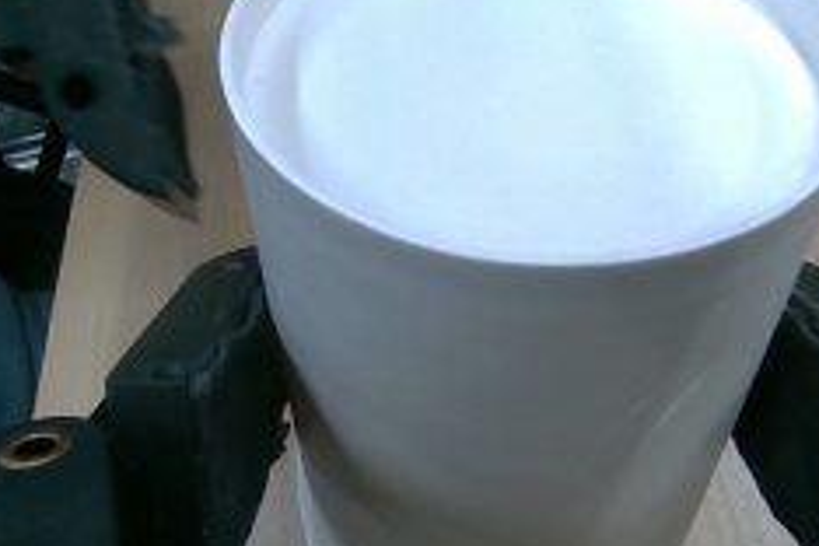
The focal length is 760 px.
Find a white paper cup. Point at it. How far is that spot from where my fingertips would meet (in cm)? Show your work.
Where the fingertips would meet: at (499, 302), depth ≈ 11.2 cm
White paper cup: at (540, 71), depth ≈ 6.5 cm
Forward = object depth - fingertip depth = 6.5 - 11.2 = -4.7 cm
Right of the fingertips ≈ 0.0 cm
Down from the fingertips ≈ -2.2 cm
Total distance = √(forward² + right² + down²) = √((-4.7)² + 0.0² + (-2.2)²) = 5.2 cm
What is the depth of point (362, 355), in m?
0.063
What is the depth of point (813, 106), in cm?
6.0
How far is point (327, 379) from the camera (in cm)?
7.0
